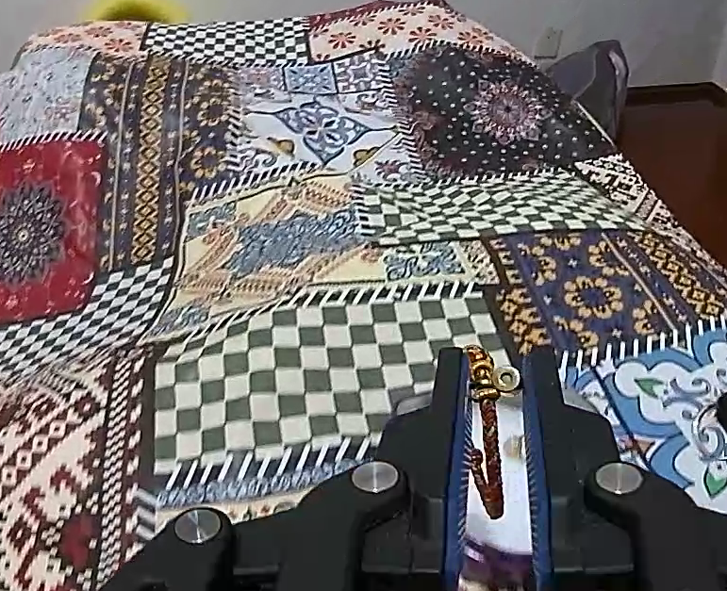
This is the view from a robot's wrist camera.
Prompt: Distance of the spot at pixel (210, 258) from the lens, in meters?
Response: 0.490 m

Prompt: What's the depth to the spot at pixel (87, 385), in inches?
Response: 12.3 in

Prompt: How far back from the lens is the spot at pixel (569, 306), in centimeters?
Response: 36.0 cm

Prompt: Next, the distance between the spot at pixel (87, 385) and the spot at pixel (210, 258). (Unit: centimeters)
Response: 19.9 cm

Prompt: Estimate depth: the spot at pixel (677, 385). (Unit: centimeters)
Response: 30.4 cm

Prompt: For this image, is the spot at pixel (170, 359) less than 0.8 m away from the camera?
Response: yep

